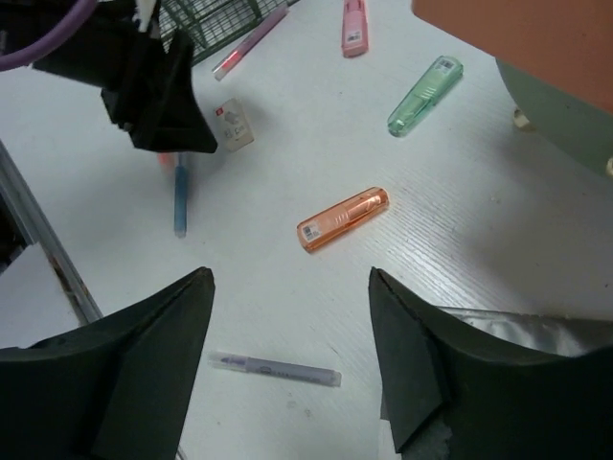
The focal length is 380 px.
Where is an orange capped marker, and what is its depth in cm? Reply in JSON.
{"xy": [342, 220], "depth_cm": 32.4}
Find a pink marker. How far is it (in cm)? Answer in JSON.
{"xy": [353, 24], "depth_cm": 39.0}
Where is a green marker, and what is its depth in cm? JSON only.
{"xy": [425, 94], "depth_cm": 33.8}
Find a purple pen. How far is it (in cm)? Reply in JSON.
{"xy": [276, 368], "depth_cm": 31.2}
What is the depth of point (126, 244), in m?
0.419
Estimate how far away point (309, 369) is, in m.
0.303
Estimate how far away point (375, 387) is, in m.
0.285
